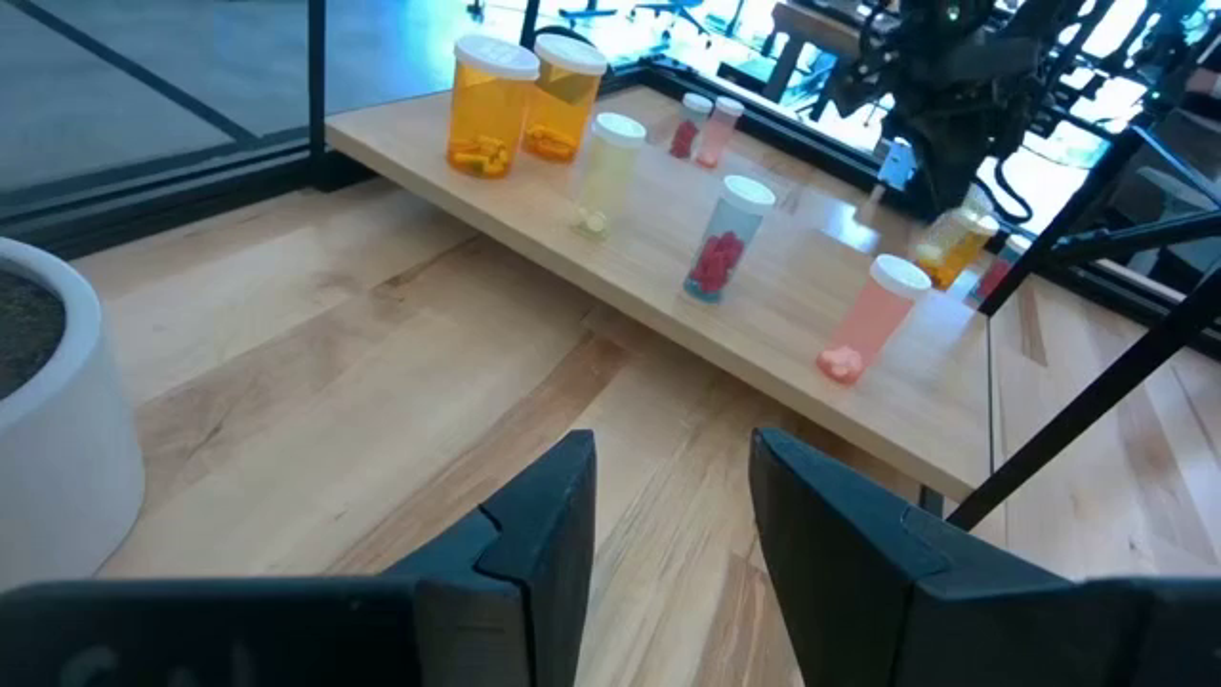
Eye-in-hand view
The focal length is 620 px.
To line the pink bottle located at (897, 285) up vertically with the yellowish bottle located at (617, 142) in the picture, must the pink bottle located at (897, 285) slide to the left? yes
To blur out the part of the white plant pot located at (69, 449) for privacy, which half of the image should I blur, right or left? left
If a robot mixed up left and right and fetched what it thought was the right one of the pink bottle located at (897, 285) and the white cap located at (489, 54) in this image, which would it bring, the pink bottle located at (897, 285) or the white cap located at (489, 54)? the white cap
